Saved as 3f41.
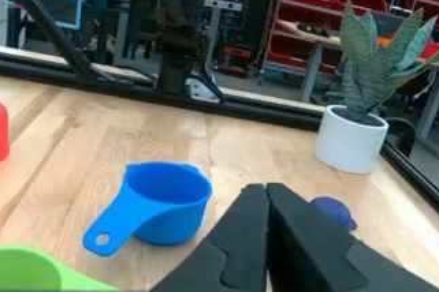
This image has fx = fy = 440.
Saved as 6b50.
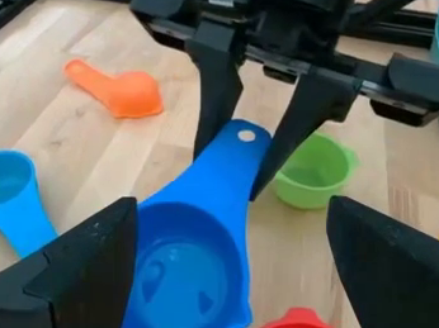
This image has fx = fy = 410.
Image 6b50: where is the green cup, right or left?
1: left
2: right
2

